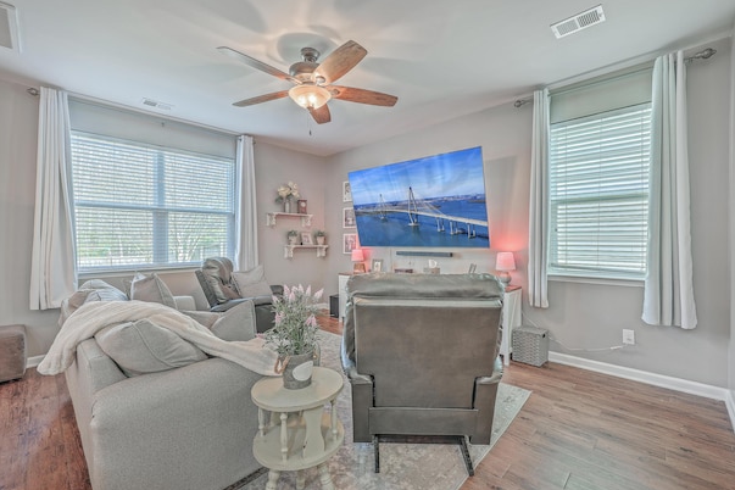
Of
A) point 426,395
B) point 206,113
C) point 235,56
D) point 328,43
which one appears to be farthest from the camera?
point 206,113

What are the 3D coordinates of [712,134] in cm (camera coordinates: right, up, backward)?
(260, 83, -257)

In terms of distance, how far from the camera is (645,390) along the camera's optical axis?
2.72 m

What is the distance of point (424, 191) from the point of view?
421 centimetres

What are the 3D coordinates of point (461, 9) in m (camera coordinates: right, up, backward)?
(0.60, 1.52, -2.19)

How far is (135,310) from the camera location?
160cm

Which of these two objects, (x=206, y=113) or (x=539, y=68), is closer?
(x=539, y=68)

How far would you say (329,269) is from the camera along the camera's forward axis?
5.86m

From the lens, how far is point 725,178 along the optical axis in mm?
2525

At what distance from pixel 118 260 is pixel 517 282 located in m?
4.46

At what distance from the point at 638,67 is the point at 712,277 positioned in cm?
180

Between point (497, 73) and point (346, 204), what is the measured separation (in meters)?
3.04

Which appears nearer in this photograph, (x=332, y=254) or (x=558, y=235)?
(x=558, y=235)

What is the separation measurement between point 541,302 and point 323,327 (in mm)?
2678

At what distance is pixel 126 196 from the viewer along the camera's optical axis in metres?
3.88

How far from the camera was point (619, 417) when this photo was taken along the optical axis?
91.0 inches

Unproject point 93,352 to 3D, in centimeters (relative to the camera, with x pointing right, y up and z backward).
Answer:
(-114, -45, -139)

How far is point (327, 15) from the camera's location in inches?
87.8

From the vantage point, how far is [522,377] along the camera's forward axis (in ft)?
9.79

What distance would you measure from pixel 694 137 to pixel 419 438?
10.0 ft

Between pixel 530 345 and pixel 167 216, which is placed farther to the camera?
pixel 167 216

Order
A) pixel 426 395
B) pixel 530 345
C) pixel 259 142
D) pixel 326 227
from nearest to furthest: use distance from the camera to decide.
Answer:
pixel 426 395
pixel 530 345
pixel 259 142
pixel 326 227

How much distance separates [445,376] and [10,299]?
406 centimetres
